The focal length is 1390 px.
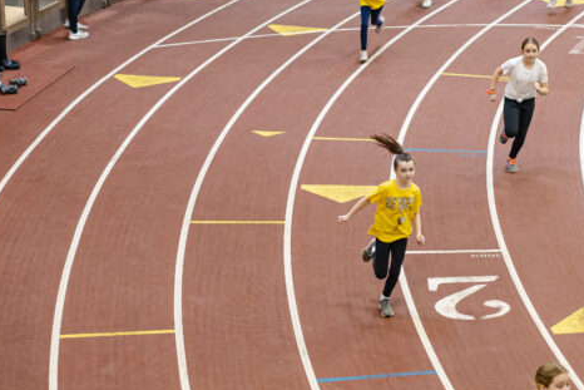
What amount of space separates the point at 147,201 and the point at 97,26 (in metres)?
7.93

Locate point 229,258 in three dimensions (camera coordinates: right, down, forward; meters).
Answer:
(-0.65, 0.67, 14.61)

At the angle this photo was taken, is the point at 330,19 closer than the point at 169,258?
No

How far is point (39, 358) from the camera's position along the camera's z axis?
12.6m

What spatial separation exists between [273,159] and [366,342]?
191 inches

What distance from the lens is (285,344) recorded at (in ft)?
42.2

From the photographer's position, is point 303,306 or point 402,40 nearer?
point 303,306

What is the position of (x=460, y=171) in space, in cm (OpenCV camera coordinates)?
(207, -29, 1704)

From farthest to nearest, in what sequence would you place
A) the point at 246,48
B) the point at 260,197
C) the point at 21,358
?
the point at 246,48, the point at 260,197, the point at 21,358

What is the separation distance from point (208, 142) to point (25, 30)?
18.3 ft

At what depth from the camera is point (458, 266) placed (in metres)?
14.5

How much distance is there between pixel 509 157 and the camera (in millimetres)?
17180

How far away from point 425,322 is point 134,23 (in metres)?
11.7

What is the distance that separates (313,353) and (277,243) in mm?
2443

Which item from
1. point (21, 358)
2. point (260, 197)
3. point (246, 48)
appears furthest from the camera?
point (246, 48)

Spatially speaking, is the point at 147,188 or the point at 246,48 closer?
the point at 147,188

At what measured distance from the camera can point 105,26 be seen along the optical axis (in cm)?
2329

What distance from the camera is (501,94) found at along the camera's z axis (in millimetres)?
19835

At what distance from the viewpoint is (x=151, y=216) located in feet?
51.4

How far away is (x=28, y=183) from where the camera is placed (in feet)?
54.4

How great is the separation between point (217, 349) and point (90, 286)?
1.86 metres

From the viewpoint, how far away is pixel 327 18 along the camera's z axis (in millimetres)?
23838

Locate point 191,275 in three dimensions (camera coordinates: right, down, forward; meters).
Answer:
(-1.03, 0.82, 14.24)
